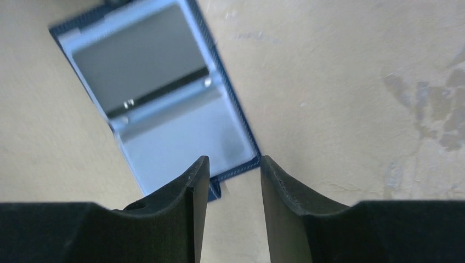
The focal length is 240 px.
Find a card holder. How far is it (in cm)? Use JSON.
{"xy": [137, 47], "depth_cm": 17.7}
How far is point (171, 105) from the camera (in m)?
0.18
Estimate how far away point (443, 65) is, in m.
0.18
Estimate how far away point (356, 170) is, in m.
0.20
